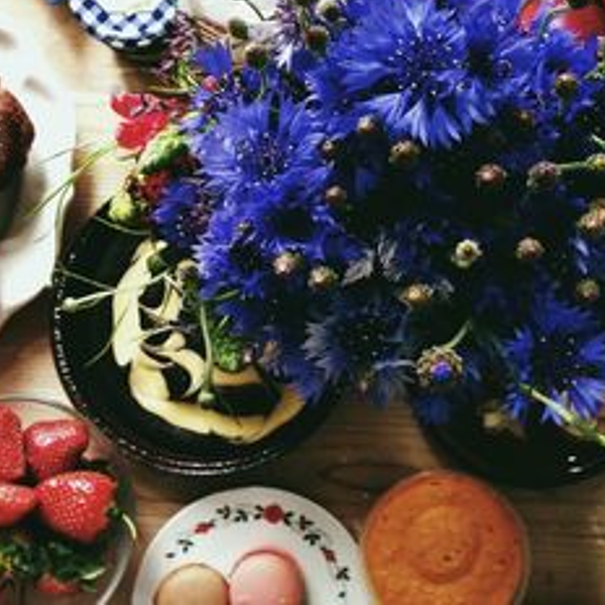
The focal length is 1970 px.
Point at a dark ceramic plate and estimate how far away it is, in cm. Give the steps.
Location: (113, 379)
Edge pixels: (56, 277), (233, 473)
Apparent size = sqrt((233 - 56)**2 + (473 - 277)**2) = 264 px
Physical size ~ 15.2 cm
Distance = focal length * physical size / apparent size = 1970 * 15.2 / 264 = 113.4 cm
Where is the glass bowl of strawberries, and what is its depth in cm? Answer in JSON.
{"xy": [11, 507], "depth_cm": 108.5}
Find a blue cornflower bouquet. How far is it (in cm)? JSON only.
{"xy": [431, 194], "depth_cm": 91.2}
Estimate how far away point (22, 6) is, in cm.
119.0
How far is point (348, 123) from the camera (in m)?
0.904
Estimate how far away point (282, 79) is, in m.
0.938
